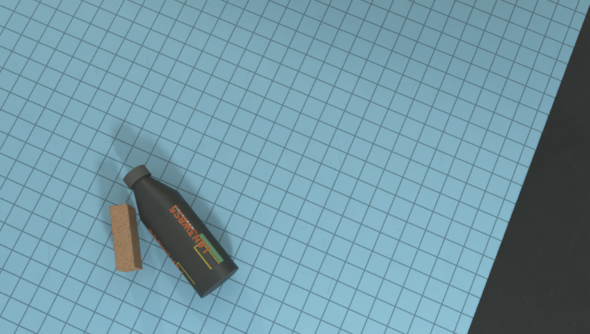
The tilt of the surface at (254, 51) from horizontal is 0 degrees.
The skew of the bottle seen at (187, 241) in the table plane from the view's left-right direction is 51 degrees.
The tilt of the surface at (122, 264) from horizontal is 0 degrees.
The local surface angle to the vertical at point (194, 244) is 78 degrees.
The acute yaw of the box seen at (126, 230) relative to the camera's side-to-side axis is 80 degrees.
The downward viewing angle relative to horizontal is 78 degrees.
